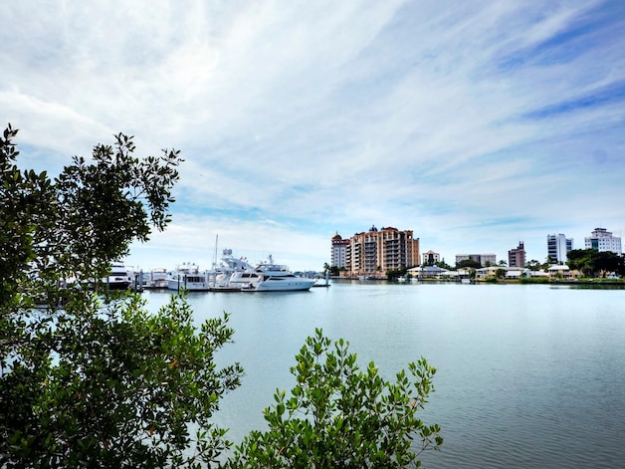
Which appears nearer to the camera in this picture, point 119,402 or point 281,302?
point 119,402

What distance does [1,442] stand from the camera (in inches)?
138

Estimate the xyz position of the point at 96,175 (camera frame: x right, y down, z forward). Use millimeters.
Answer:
(-2277, -618, 4160)

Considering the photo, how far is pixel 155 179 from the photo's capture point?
4.50 metres

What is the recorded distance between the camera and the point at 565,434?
11.7 meters

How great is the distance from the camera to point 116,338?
13.9 feet

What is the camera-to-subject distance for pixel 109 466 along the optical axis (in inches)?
132

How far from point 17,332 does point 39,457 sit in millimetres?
1770

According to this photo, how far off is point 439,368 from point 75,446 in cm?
1859

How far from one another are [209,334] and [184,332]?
2.75 ft

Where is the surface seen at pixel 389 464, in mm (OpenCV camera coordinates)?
(795, 2370, 4097)

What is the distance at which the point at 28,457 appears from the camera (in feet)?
9.82

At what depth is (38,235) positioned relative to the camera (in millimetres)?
3820

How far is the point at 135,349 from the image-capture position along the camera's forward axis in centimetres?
427

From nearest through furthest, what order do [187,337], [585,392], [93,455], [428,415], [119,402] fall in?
[93,455] → [119,402] → [187,337] → [428,415] → [585,392]

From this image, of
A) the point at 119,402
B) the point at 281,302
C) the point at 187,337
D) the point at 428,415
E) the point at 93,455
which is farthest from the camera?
the point at 281,302

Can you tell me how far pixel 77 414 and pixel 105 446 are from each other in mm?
421

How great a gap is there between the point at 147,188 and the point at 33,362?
2.36 meters

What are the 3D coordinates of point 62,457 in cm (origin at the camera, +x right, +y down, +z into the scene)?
(-220, 196, 349)

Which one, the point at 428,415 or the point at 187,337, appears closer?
the point at 187,337

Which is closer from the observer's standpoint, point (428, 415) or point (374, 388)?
point (374, 388)

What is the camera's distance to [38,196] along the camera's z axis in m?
3.48

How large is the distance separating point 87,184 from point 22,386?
83.9 inches
